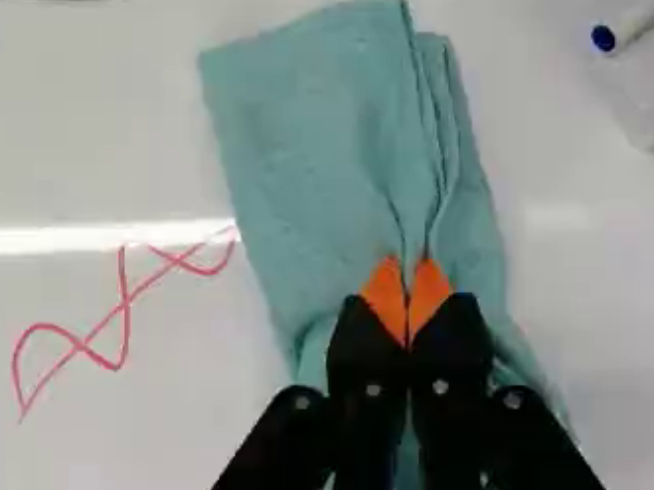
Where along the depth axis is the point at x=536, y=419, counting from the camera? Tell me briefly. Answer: 4.6 inches.
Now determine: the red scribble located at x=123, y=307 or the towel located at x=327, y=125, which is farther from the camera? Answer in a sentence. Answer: The red scribble sits farther back.
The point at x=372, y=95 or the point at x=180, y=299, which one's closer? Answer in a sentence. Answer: The closer one is the point at x=372, y=95.
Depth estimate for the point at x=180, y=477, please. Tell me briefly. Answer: Depth: 9.0 inches.
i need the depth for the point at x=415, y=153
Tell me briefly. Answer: 7.8 inches or so.
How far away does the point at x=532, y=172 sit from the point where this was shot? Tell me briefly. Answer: 9.3 inches.
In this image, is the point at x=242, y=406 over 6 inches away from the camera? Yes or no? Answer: yes
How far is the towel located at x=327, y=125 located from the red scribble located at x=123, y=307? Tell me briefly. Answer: About 4.9 inches apart.
